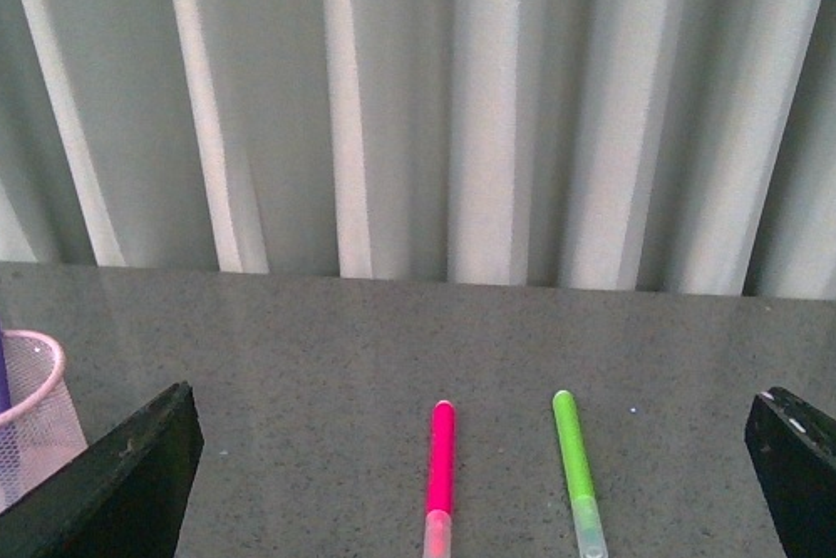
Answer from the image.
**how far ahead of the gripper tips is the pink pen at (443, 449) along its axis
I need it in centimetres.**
24.4

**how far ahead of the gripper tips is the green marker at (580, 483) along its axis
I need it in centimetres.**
21.4

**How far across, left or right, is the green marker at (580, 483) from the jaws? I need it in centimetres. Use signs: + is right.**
9.9

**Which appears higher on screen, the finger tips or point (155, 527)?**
the finger tips

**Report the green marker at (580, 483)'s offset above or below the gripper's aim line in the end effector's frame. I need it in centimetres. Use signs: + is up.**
-26.2

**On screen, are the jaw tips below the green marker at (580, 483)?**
no

